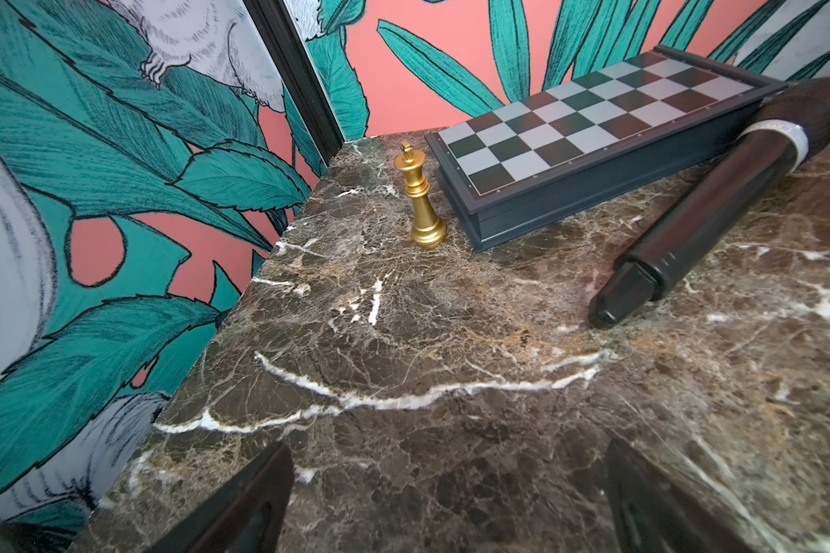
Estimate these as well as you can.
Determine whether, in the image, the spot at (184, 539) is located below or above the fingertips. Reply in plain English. The spot at (184, 539) appears below the fingertips in the image.
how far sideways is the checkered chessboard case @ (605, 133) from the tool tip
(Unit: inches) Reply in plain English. The horizontal offset in the image from the tool tip to the checkered chessboard case is 4.9 inches to the right.
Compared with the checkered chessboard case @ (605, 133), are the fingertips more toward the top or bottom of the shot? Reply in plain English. The fingertips are closer to the bottom edge than the checkered chessboard case @ (605, 133).
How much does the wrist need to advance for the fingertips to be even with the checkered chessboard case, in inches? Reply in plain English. The approach-axis offset between the TCP and the checkered chessboard case is 8.0 inches.
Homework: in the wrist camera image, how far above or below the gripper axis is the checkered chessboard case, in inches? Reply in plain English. The up/down offset of the checkered chessboard case from the tool axis, in the gripper's frame, is 2.7 inches up.
